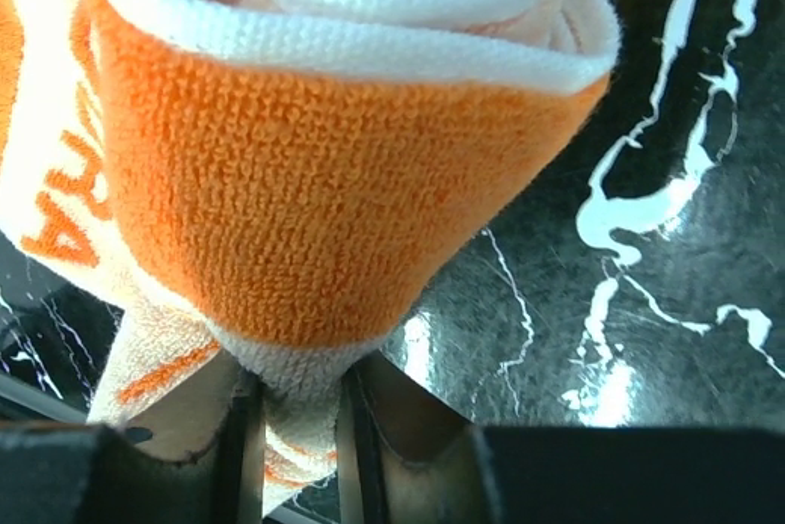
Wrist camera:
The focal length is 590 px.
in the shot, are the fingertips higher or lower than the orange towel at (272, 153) Lower.
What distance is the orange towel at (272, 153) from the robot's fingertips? 8.0 centimeters.
